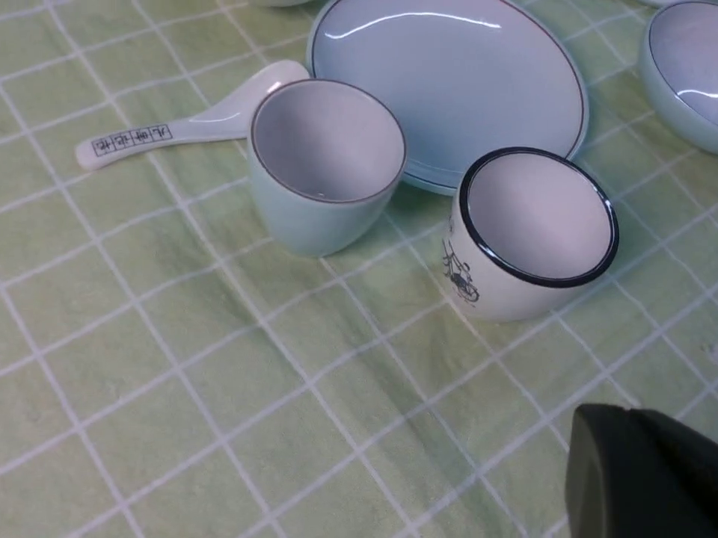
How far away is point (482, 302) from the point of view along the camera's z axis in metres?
0.324

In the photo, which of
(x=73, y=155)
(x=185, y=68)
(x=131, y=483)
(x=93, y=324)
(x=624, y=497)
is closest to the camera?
(x=624, y=497)

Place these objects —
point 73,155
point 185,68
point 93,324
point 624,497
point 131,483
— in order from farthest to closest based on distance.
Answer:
point 185,68 → point 73,155 → point 93,324 → point 131,483 → point 624,497

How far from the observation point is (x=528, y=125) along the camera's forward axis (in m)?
0.431

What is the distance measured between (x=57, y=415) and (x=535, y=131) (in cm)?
31.3

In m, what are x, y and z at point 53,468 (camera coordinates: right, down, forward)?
(-0.129, 0.085, 0.289)

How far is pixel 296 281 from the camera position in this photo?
0.353 meters

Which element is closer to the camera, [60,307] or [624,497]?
[624,497]

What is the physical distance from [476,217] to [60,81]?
0.246 metres

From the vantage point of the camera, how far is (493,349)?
1.170 feet

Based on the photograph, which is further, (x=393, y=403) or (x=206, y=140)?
(x=206, y=140)

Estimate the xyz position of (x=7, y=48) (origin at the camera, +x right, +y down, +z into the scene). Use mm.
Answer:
(-198, -124, 388)

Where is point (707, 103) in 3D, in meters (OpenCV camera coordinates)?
(0.250, -0.119, 0.485)

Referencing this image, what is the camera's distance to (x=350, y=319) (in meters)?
0.348

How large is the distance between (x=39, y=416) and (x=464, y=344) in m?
0.204

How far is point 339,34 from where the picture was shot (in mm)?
428

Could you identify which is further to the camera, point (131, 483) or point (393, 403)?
point (393, 403)

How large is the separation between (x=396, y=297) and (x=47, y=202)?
185 mm

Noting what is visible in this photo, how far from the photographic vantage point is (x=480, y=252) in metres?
0.295

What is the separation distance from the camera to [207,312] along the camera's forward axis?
1.099ft

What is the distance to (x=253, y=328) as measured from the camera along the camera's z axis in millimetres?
336

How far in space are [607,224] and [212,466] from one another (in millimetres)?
212

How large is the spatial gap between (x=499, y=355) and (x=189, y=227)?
0.580 ft
